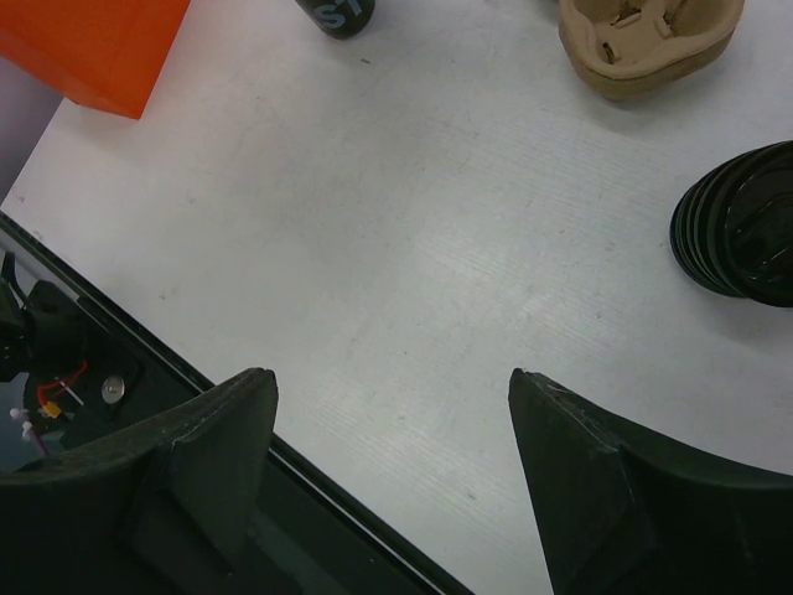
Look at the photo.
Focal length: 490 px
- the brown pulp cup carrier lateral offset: 18.3 cm to the right
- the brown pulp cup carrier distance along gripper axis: 30.3 cm
